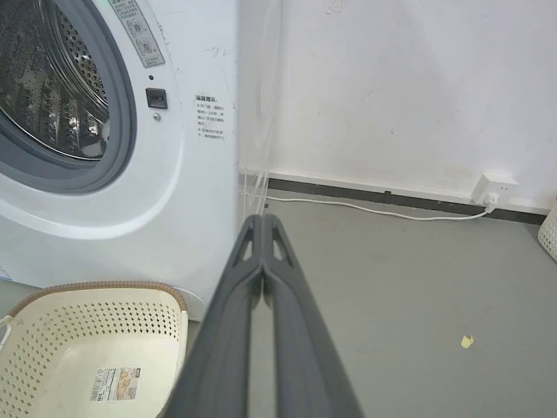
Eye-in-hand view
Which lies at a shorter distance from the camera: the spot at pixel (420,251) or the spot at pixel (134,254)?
spot at pixel (134,254)
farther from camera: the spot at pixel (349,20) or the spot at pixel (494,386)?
spot at pixel (349,20)
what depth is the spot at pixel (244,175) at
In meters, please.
0.390
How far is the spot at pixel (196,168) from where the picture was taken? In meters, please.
0.340
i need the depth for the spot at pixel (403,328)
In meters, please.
0.657
